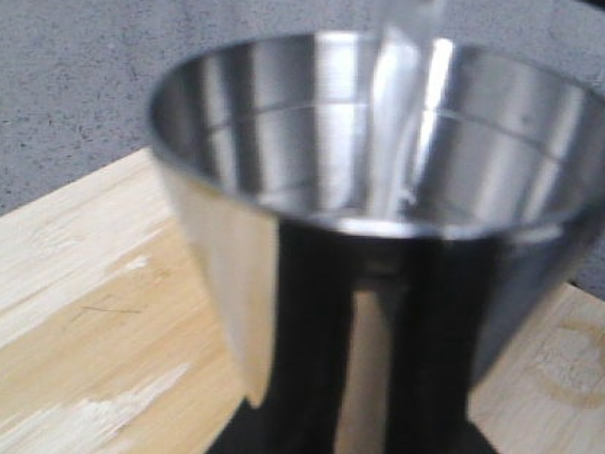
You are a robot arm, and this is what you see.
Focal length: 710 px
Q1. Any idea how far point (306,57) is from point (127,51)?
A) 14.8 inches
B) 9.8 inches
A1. A

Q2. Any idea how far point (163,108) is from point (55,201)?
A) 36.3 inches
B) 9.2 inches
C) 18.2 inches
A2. B

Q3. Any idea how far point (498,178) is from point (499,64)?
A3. 0.7 inches.

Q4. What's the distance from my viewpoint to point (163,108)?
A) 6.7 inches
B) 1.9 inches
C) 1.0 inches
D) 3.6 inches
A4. D

